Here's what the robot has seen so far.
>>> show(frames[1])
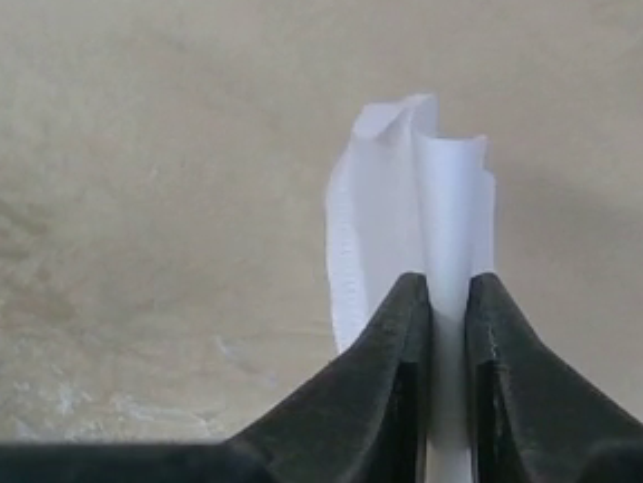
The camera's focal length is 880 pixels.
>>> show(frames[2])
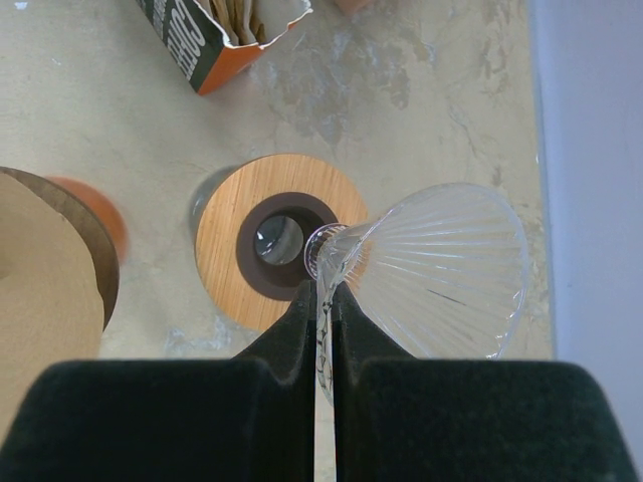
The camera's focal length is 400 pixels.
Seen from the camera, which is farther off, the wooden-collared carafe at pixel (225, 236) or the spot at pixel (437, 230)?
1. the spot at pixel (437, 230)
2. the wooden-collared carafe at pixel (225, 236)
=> 2
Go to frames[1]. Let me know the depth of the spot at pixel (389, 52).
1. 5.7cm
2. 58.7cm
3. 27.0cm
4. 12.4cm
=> 3
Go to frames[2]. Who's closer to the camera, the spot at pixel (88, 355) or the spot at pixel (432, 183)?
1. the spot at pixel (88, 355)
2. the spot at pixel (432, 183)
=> 1
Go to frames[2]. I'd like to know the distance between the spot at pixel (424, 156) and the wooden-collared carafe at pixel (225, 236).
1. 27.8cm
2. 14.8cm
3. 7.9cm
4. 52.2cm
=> 1
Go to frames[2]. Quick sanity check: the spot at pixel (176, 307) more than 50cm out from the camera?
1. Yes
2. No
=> 2
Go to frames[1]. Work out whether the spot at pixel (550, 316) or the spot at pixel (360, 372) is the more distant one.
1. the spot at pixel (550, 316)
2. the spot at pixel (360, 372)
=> 1
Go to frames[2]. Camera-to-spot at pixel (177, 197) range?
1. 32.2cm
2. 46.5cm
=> 1
